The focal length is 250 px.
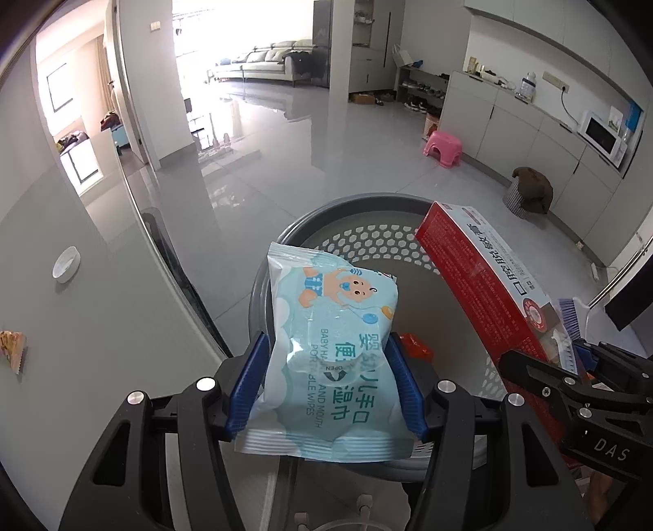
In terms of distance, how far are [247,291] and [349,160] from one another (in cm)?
125.7

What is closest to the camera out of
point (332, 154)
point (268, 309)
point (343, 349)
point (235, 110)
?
point (343, 349)

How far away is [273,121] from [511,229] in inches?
95.63

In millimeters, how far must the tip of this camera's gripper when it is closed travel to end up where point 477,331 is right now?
96

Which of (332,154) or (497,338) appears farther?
(332,154)

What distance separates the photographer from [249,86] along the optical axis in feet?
11.772

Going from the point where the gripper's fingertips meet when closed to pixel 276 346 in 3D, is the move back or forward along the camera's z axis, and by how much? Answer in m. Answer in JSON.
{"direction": "back", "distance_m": 0.042}

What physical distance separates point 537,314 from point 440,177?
1874 millimetres

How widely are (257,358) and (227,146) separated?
2319 mm

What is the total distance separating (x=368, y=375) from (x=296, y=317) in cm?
3.6

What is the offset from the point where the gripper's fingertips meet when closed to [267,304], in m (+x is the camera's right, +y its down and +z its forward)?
(-0.041, -0.014, 0.038)

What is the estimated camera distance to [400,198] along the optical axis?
0.832 feet

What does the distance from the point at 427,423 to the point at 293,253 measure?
106 mm

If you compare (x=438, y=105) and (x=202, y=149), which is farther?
(x=438, y=105)

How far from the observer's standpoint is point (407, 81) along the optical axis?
282.0 cm

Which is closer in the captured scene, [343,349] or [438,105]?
[343,349]

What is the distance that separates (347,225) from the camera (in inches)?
10.19

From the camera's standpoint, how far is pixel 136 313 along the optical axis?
13.6cm

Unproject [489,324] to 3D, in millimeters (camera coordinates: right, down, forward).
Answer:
(100, 31, 127)

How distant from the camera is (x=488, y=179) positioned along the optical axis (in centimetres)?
173.8

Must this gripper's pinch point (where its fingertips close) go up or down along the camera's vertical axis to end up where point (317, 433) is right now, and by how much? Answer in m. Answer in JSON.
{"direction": "down", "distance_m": 0.027}

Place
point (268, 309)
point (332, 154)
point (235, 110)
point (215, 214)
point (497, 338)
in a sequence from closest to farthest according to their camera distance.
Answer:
point (497, 338) < point (268, 309) < point (215, 214) < point (332, 154) < point (235, 110)

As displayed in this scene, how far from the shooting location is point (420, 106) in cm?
272.5

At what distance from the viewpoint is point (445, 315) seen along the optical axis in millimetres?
304

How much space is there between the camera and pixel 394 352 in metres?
0.098

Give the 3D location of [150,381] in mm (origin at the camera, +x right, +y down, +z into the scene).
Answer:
(-105, 64, 111)

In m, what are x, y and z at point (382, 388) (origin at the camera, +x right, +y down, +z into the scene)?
(0.021, 0.043, 0.085)
